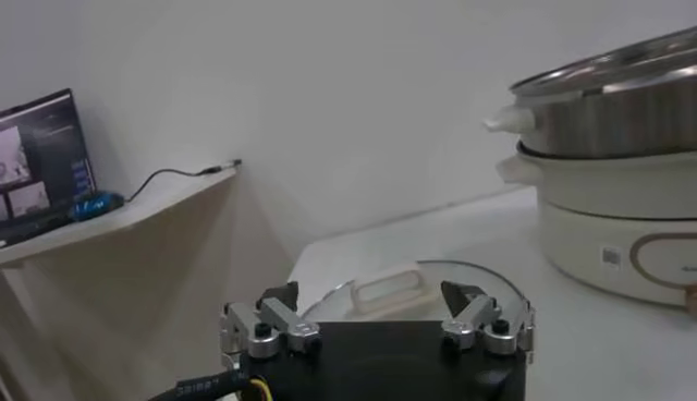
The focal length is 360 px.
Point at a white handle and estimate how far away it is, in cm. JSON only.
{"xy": [405, 277], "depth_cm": 44.9}
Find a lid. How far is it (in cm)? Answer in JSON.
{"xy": [655, 61], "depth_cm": 25.8}
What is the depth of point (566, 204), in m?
0.363
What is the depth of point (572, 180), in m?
0.341
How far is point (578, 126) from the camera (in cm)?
31.6
